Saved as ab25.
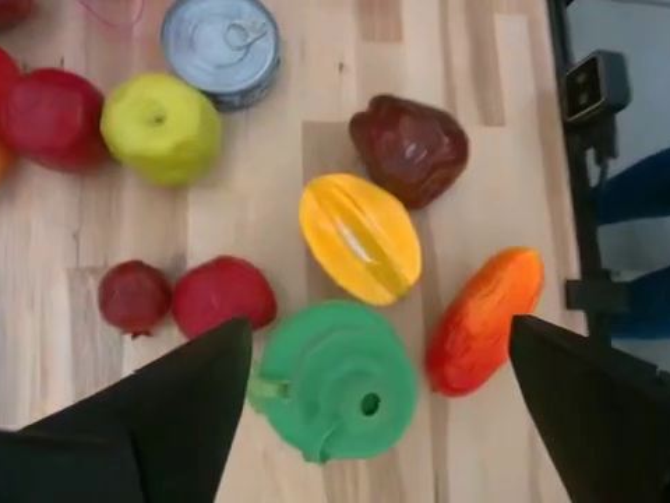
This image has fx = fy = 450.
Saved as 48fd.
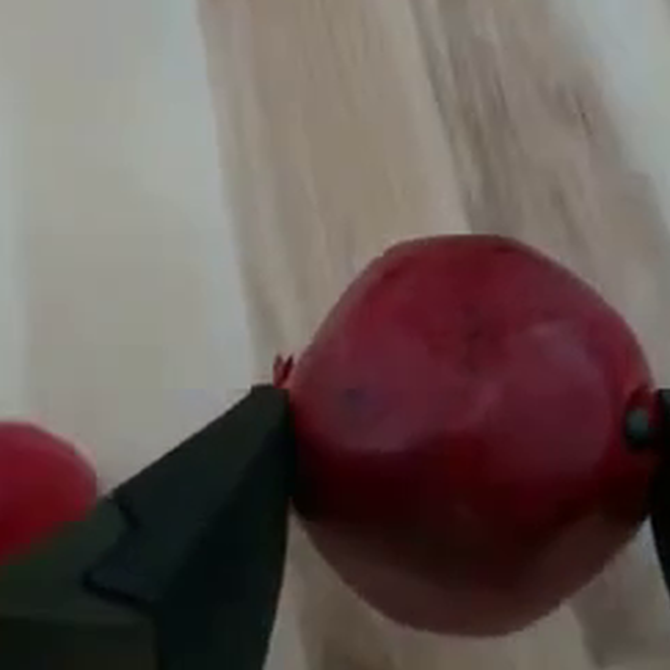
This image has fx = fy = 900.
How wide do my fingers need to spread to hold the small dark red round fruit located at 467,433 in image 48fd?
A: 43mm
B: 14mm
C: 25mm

A

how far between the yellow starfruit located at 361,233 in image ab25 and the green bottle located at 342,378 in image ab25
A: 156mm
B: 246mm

A

